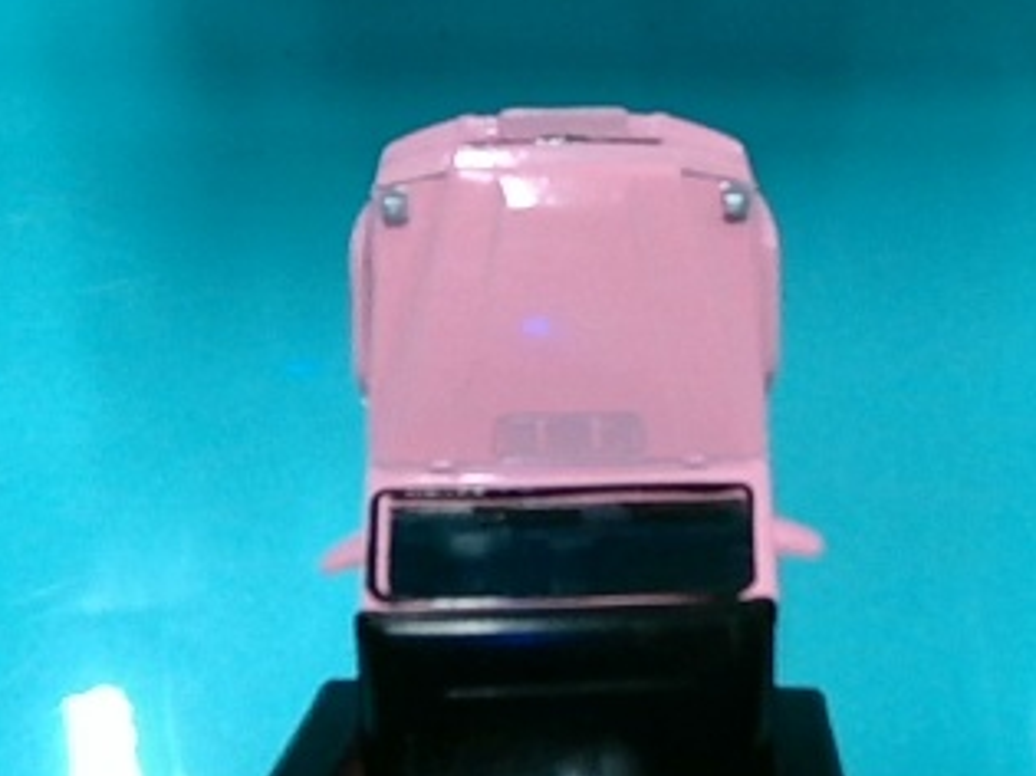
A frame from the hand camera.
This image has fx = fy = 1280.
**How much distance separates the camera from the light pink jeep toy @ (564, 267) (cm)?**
The depth is 14.0 centimeters.

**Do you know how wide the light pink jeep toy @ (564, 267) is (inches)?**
Around 1.8 inches, I'd say.

